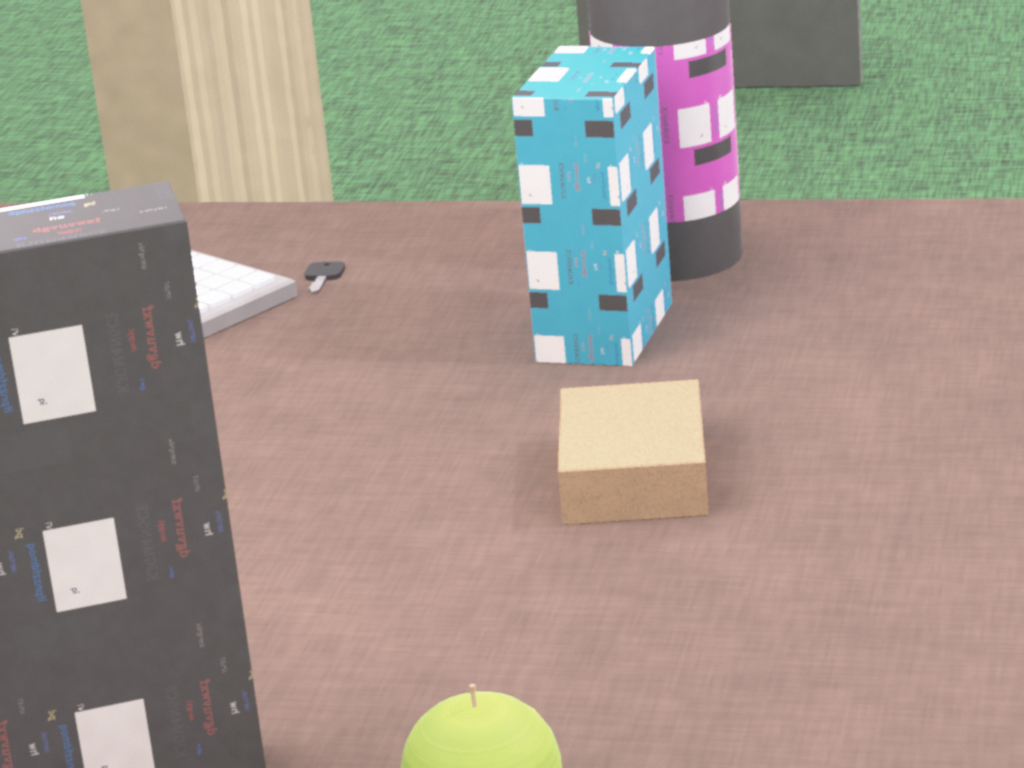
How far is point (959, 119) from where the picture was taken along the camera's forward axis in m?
4.684

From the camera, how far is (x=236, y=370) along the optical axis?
5.413 ft

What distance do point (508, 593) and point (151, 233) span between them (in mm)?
348

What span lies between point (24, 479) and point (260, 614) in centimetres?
27.0

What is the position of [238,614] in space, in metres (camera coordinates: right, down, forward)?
(-0.117, 0.099, 1.162)

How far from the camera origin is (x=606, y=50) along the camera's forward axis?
1620mm

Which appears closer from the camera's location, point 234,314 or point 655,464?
point 655,464

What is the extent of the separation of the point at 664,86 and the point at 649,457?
337 mm

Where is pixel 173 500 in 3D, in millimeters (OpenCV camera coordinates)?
(-142, 49, 1134)

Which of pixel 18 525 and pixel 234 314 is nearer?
pixel 18 525

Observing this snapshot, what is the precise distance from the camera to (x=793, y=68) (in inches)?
193.13

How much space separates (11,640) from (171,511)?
0.285ft

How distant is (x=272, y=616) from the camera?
1.358 metres

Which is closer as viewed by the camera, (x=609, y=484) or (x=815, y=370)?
(x=609, y=484)

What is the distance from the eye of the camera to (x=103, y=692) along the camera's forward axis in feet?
3.804

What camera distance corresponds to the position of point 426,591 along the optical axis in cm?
136.8

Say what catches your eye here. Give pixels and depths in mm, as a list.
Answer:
- box (593,204): 1566 mm

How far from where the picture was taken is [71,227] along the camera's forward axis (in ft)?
3.586
